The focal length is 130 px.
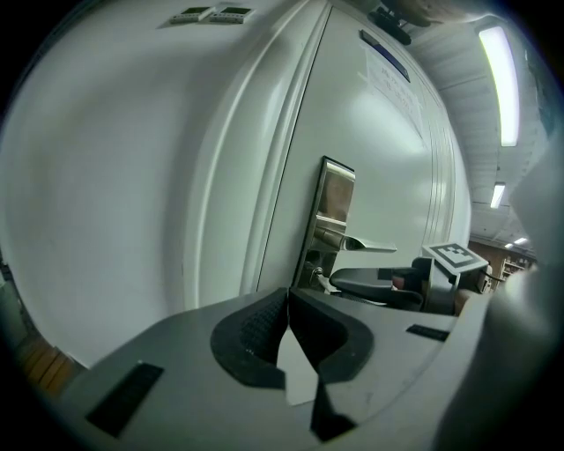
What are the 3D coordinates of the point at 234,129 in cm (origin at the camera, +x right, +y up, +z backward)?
(-6.2, 11.9, -14.0)

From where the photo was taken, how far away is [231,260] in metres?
0.174

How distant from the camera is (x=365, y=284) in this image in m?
0.127

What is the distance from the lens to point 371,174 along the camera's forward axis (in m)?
0.241

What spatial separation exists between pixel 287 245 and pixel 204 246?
120 mm

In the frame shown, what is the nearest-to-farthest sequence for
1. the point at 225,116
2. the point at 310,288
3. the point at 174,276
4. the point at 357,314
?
the point at 357,314, the point at 225,116, the point at 174,276, the point at 310,288

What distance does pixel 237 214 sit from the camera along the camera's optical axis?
16.7 centimetres

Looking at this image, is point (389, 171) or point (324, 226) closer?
point (324, 226)

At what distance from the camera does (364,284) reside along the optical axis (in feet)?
0.415

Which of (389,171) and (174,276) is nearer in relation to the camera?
(174,276)

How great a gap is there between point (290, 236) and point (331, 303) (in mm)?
135

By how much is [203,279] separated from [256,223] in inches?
4.27

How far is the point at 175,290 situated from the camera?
0.502ft

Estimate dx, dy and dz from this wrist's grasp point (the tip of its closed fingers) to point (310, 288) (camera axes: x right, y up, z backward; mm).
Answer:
(39, -61, -111)

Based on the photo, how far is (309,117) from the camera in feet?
0.614

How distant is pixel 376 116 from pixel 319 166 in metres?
0.235

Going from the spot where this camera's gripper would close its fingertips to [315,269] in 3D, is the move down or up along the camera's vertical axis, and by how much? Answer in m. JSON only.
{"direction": "down", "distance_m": 0.024}

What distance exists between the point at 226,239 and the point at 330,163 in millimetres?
195

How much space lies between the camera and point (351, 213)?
23.7 cm

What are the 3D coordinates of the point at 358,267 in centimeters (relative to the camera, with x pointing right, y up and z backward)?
(16.3, -9.4, -26.3)

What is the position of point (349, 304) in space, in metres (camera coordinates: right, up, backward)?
(0.042, -0.052, -0.073)

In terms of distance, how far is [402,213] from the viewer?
293 millimetres

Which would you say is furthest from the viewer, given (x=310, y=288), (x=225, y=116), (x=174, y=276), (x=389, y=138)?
(x=389, y=138)

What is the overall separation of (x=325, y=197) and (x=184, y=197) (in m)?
0.201

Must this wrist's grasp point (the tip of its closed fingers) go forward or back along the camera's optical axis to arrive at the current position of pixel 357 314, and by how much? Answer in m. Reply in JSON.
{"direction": "back", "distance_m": 0.049}

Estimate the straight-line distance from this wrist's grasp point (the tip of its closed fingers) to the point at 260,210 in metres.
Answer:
0.112
